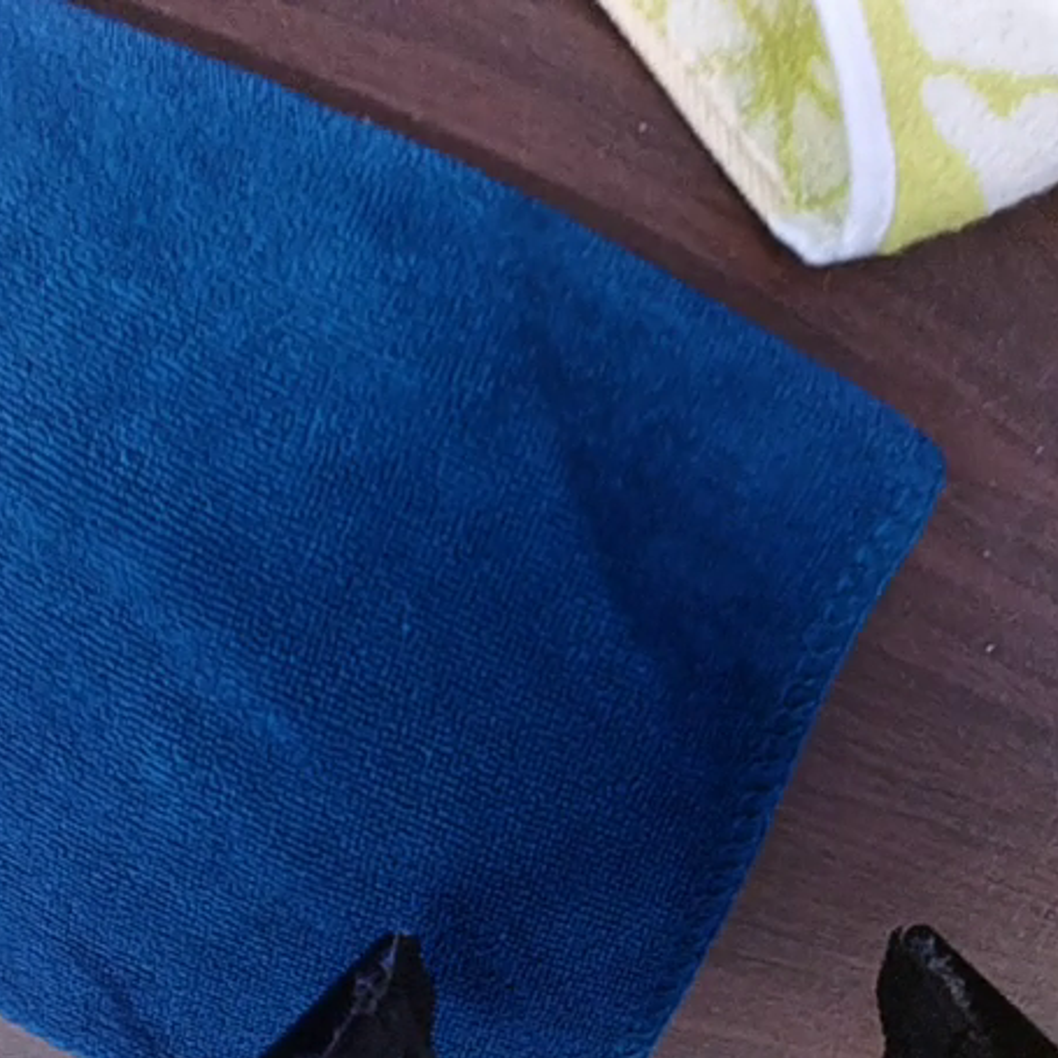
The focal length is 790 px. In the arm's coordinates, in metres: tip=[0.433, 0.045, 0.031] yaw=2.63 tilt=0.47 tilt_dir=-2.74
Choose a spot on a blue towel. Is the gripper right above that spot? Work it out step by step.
Blue towel: pixel (359, 515)
Spot straight below the gripper: (631, 928)
Gap right in the picture ≈ -0.033 m
Gap up in the picture ≈ 0.061 m
Picture right, in the arm's axes = (cos(yaw), sin(yaw)) = (cos(2.63), sin(2.63)) = (-0.872, 0.490)
Picture up, in the arm's axes = (-sin(yaw), cos(yaw)) = (-0.490, -0.872)
Move = gap right * picture right + gap up * picture up = -0.033 * (-0.872, 0.490) + 0.061 * (-0.490, -0.872) = (-0.001, -0.069) m
New position = tip + move = (0.433, 0.045) + (-0.001, -0.069) = (0.432, -0.024) m
Length of the move = sqrt((-0.001)^2 + (-0.069)^2) = 0.069 m
Lined up (within 0.02 m)? 0.069 >= 0.02, so no
